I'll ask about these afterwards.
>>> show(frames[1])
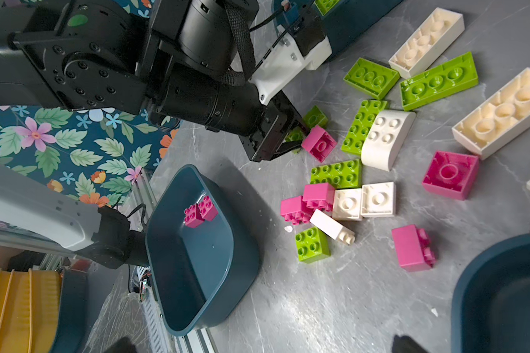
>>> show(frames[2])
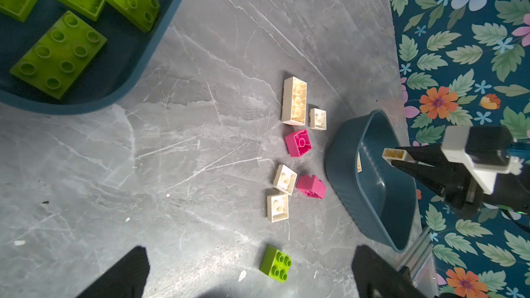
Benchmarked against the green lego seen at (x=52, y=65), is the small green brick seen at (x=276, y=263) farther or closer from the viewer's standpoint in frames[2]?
Farther.

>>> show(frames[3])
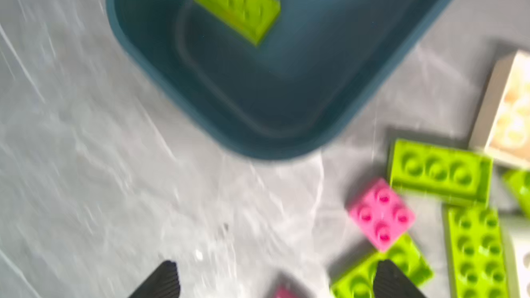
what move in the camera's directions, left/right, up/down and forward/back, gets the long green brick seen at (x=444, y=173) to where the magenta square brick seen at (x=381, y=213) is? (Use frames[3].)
Left: 4.6 centimeters; down: 2.3 centimeters; back: 0.7 centimeters.

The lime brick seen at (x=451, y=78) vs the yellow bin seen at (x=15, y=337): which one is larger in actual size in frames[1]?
The yellow bin.

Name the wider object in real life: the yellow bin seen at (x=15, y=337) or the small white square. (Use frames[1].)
The yellow bin.

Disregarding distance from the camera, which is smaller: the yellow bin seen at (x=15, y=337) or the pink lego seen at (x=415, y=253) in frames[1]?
The pink lego.

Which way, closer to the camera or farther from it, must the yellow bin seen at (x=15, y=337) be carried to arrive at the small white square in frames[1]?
Closer.

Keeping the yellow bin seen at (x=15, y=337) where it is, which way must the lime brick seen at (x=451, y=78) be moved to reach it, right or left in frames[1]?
Left.

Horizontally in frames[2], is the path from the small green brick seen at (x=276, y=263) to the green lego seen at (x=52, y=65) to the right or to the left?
Left.

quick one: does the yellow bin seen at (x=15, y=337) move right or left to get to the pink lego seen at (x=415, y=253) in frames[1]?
Right.

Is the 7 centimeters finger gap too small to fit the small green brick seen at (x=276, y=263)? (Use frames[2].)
No.

